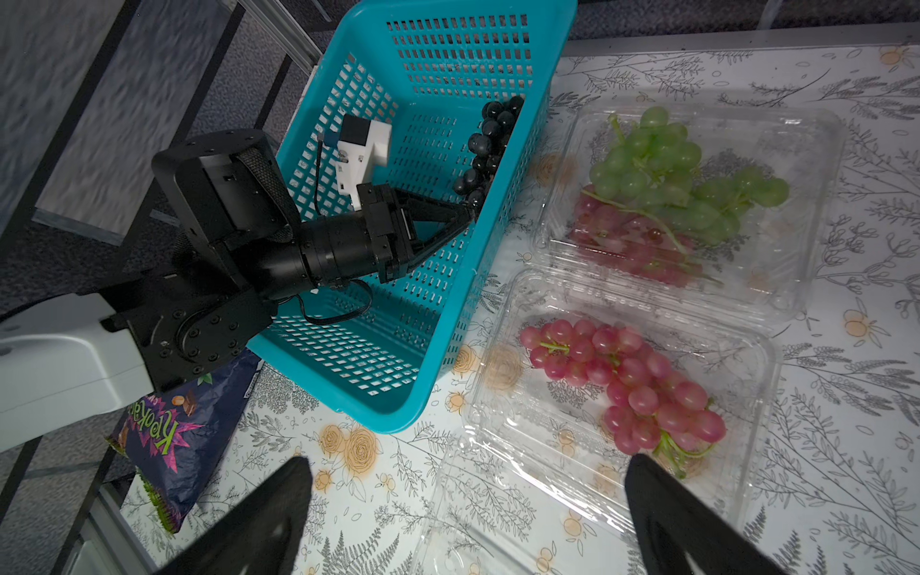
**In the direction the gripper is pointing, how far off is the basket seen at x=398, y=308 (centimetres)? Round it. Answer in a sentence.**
To be level with the basket seen at x=398, y=308, the gripper must still advance 25cm.

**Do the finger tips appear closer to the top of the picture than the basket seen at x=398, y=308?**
No.

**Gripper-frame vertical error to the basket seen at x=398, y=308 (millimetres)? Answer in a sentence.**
The TCP, moving up or down in the gripper's own frame to center on the basket seen at x=398, y=308, needs to go 93mm down.

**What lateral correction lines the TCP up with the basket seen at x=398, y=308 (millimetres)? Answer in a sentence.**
The off-center distance of the basket seen at x=398, y=308 from the gripper centerline is 76mm left.

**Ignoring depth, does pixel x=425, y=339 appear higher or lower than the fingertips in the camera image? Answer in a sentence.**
In the camera image, pixel x=425, y=339 appears higher than the fingertips.

